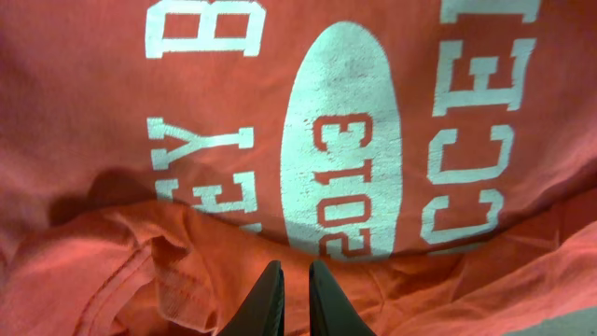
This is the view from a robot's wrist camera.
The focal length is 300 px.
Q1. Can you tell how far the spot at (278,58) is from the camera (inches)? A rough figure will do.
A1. Approximately 5 in.

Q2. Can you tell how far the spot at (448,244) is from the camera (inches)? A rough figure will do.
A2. Approximately 7 in.

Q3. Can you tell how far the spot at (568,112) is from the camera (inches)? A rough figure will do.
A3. Approximately 6 in.

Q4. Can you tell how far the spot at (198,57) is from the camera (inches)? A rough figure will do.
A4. Approximately 4 in.

